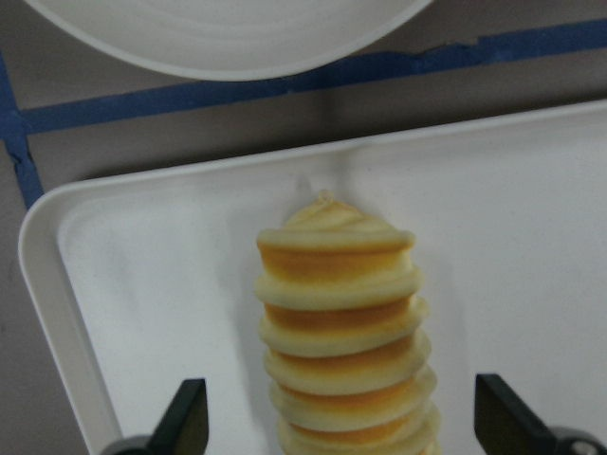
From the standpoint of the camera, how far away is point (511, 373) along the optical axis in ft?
0.65

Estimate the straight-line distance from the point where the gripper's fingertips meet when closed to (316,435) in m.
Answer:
0.02

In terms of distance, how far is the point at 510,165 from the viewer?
17.1 cm

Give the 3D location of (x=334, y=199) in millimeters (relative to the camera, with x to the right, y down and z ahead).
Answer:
(10, -10, 176)

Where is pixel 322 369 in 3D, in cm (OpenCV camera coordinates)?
(0.5, 5.1, 15.5)

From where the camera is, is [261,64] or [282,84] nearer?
[261,64]

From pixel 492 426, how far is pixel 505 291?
69 millimetres

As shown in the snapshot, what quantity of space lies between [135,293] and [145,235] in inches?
1.14

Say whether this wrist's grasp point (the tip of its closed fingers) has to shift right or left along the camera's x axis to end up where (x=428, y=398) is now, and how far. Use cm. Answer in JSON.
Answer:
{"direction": "right", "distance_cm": 3.7}

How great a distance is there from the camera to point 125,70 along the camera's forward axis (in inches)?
6.78

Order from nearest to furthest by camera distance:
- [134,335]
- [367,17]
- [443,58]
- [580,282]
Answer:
[367,17] < [443,58] < [580,282] < [134,335]

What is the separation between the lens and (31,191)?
0.19 m

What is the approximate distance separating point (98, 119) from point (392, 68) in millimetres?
119

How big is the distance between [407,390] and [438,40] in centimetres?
12.9

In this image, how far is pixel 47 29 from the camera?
6.68 inches

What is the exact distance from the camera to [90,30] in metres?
0.14

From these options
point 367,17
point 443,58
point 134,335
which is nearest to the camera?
point 367,17

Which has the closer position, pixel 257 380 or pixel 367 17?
pixel 367 17

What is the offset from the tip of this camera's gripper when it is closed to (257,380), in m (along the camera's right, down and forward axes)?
(-0.035, 0.014, 0.048)

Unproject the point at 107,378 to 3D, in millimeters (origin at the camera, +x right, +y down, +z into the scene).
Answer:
(-98, 75, 213)

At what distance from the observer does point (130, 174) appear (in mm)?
178

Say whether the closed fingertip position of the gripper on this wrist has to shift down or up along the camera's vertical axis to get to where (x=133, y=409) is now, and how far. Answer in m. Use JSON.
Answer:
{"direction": "down", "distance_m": 0.032}

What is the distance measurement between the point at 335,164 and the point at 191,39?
7.0 cm

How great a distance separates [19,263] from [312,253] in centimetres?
14.3

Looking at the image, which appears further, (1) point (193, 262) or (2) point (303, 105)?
(1) point (193, 262)

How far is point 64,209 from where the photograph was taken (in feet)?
0.61

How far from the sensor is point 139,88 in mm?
174
